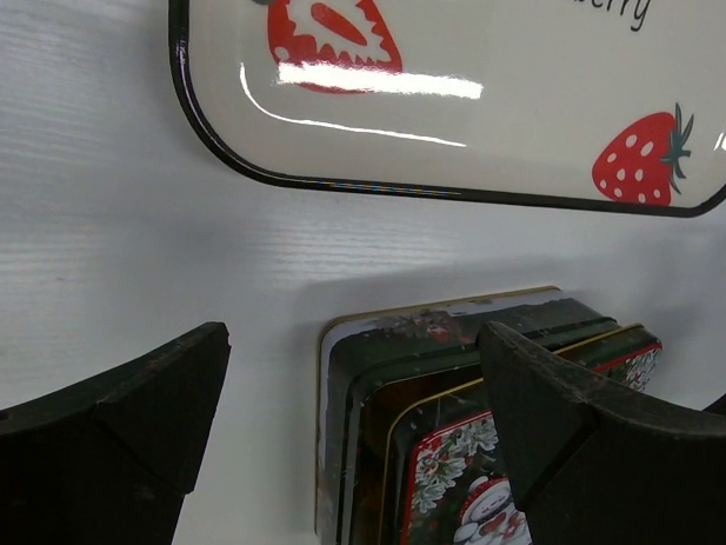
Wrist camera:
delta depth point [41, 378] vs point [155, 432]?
Just about 9.5 centimetres.

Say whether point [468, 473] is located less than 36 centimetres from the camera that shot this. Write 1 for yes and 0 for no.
1

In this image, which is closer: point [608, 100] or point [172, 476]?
Point [172, 476] is nearer.

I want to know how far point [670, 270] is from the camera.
That's 33.6 centimetres.

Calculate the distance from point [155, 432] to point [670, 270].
roughly 36.4 centimetres

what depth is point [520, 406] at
It's 10.9 centimetres away.

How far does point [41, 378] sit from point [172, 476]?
That's roughly 12.6 centimetres.

